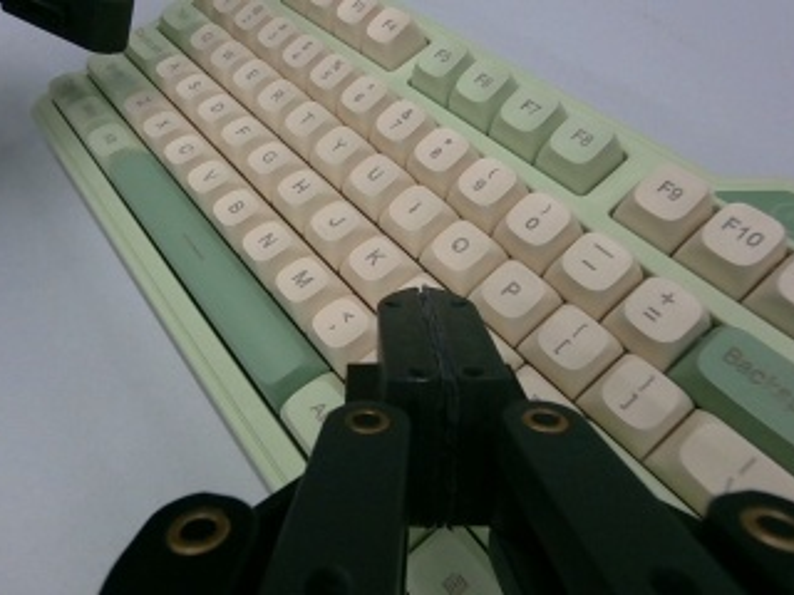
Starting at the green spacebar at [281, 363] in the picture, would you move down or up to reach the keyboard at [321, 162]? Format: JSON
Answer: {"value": "up"}
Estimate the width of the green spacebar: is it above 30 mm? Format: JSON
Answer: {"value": false}
